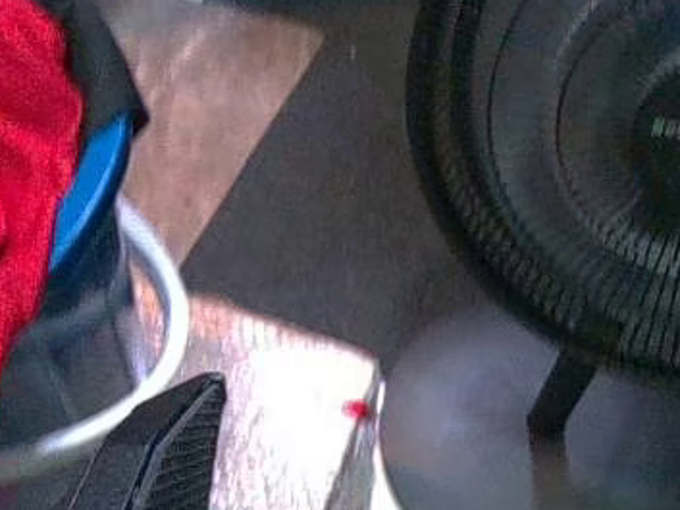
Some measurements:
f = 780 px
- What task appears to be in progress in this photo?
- Unclear; possibly handling the red fabric
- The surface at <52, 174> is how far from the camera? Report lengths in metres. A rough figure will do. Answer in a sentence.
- Its depth is about 0.33 m.
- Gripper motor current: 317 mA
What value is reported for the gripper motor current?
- 317 mA
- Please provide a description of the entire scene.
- A black fan with a circular grille stands on the right, above a rounded grey surface. On the left, red fabric rests on a dark container with a blue rim and a pale curved strip beside it. The gripper's jaws extend from the bottom edge over a brightly lit patch, with brown and dark grey surfaces behind.
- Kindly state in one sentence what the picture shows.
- The picture shows a gripper's view of a black fan on the right and red fabric on a blue-rimmed container on the left.
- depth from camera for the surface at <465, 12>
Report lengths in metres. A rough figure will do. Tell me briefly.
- 0.41 m or so.
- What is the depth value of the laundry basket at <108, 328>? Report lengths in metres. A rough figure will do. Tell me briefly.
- 0.38 m or so.
